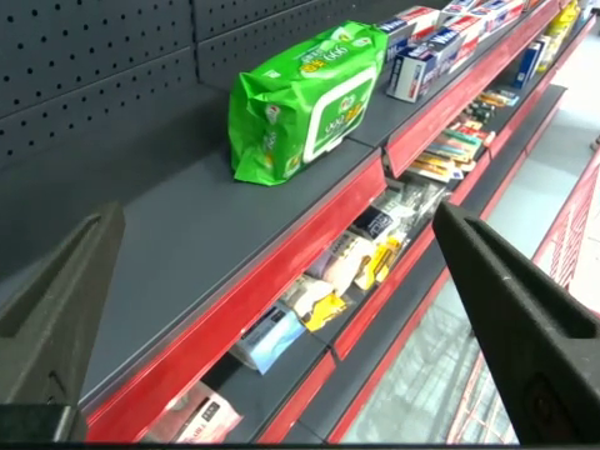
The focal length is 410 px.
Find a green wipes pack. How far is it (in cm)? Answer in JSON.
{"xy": [308, 106], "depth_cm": 36.5}
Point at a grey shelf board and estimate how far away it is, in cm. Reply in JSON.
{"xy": [164, 238], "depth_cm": 36.2}
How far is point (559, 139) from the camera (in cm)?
212.0
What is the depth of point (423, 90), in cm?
54.4
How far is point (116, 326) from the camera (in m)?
0.295
